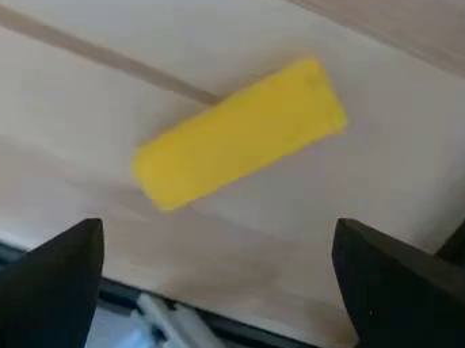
### The yellow block: how long? In centimetres, please.
7.6 centimeters

### Ignore everything else; how wide is the yellow block? In centimetres, please.
2.8 centimeters

### How far away from the viewer does the yellow block sit? In centimetres, please.
15.5 centimeters

